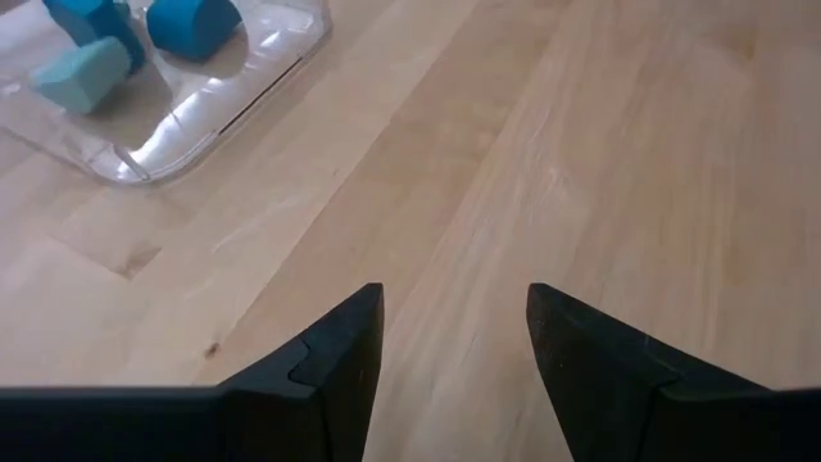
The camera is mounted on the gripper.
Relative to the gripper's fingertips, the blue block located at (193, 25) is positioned 12.1 centimetres to the left, 8.4 centimetres up and 13.4 centimetres forward.
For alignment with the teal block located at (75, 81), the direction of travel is left.
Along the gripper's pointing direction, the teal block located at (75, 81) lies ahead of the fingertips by 9.8 centimetres.
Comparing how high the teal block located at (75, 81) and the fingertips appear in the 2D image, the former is higher.
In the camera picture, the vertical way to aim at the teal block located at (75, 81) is up.
